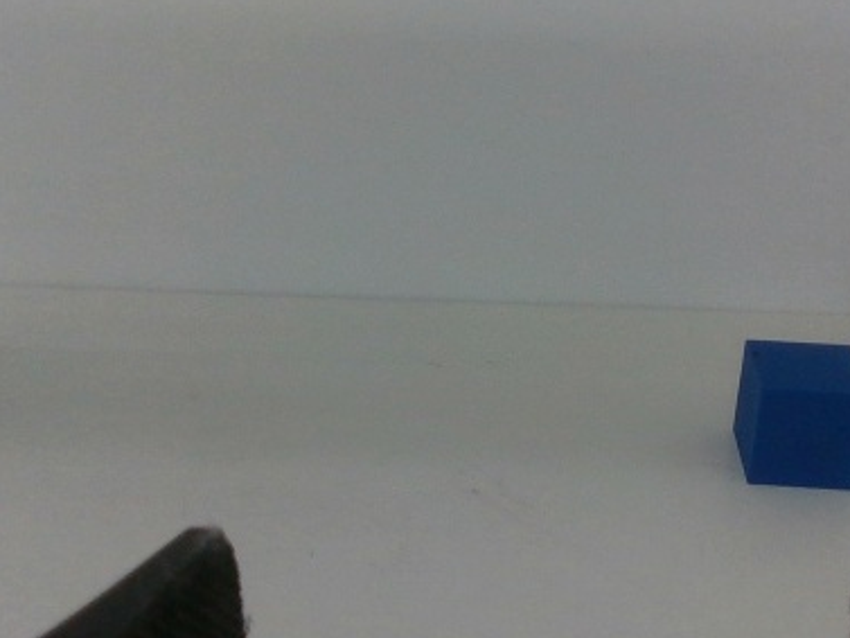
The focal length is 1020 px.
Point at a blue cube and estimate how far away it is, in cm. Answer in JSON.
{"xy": [808, 391], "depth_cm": 46.2}
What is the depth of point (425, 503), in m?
0.460
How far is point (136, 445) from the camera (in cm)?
49.9
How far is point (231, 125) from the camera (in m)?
0.647
